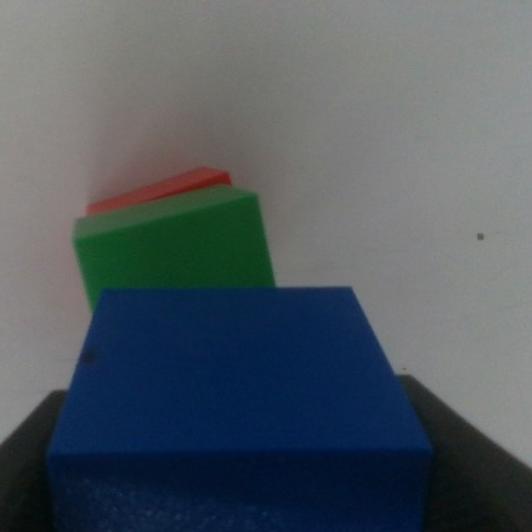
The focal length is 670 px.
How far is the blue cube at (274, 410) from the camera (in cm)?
10.3
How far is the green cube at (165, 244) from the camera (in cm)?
17.9
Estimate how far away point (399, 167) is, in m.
0.277
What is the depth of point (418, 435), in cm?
9.8
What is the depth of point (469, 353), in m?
0.296
